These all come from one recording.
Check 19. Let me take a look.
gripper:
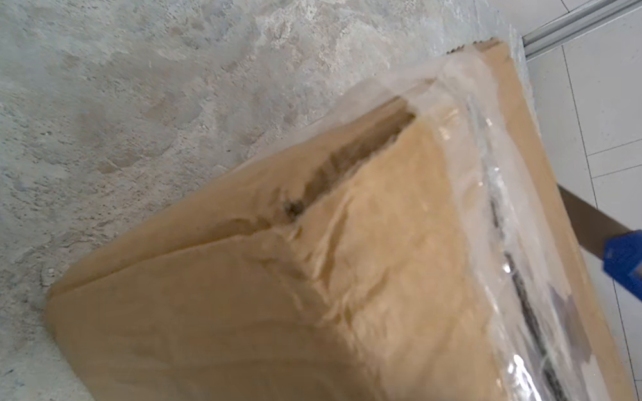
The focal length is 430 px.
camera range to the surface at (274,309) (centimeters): 7.3
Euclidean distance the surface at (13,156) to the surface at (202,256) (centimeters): 14.6
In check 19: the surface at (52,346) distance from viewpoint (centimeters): 17.0
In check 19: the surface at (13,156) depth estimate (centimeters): 17.8
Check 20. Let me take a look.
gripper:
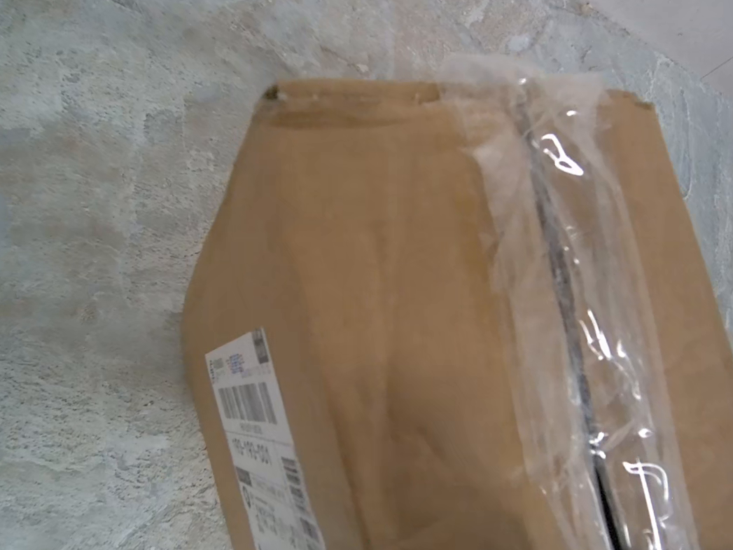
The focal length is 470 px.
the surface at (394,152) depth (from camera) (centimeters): 10.0
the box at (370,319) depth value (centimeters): 8.7
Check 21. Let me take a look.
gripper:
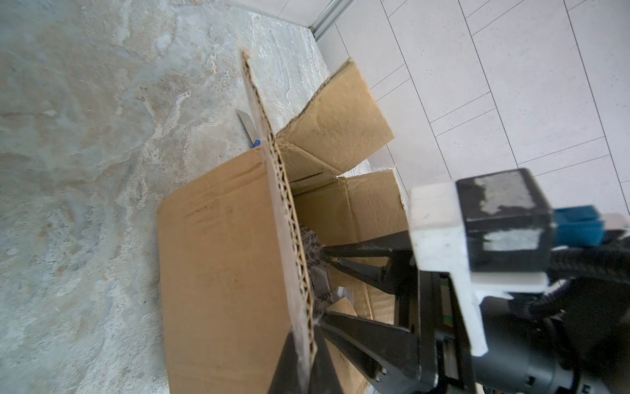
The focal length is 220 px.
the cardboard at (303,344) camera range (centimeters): 7.5
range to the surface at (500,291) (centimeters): 9.3
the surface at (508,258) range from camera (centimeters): 8.3
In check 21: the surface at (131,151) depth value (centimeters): 24.8
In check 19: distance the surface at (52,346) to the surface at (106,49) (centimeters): 13.6
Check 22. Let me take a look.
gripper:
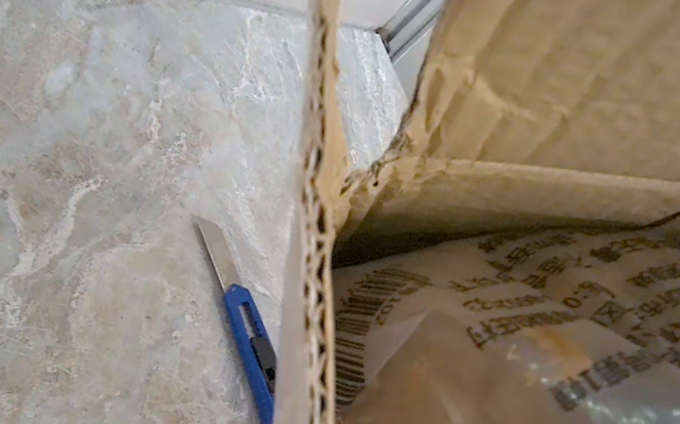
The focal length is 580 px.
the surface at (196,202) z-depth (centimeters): 44.0
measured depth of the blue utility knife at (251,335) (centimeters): 39.9
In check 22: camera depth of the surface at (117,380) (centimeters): 32.5
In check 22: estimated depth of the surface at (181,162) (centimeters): 44.8
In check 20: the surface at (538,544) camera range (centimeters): 8.6
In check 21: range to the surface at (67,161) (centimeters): 20.9
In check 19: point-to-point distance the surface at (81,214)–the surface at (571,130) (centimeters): 79.2
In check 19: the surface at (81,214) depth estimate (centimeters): 19.1
